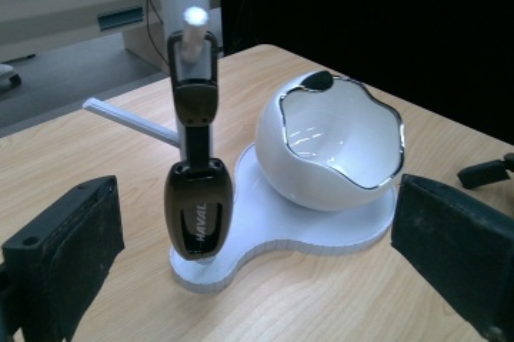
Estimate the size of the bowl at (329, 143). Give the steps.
Real span ≈ 12.1 cm
Edges: (270, 99), (386, 189)
Span in pixels = √((386 − 270)² + (189 − 99)²) = 147 px
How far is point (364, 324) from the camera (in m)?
0.24
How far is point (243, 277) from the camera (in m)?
0.26
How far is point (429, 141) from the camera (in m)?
0.40
